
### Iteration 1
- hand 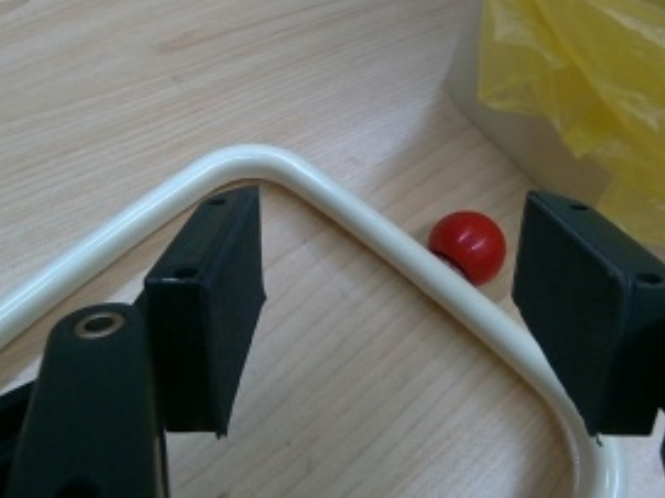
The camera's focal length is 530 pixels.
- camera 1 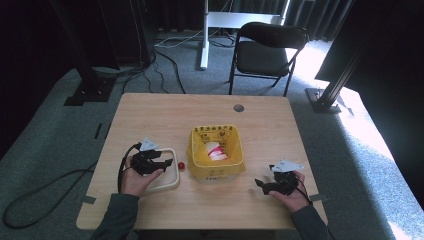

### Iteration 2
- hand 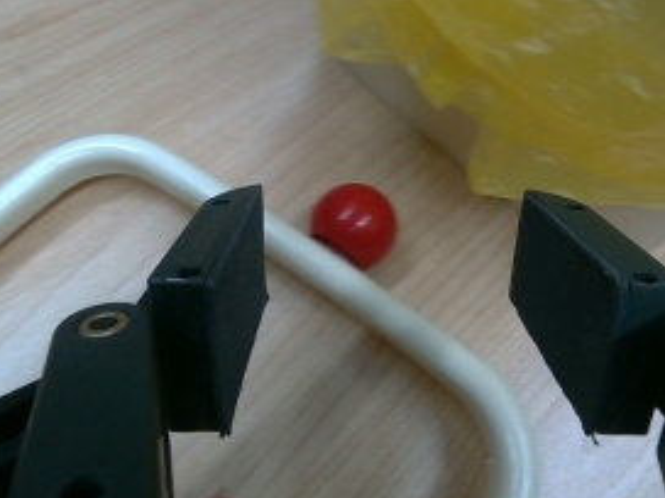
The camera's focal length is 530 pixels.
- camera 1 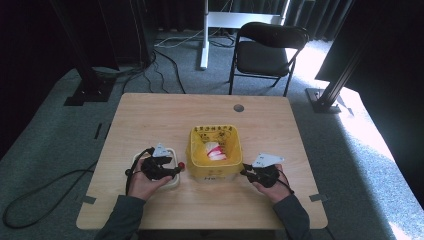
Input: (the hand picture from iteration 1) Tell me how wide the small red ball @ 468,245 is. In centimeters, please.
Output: 2.4cm.
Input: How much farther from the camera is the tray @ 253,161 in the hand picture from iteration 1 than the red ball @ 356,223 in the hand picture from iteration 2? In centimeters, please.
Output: 3.5cm.
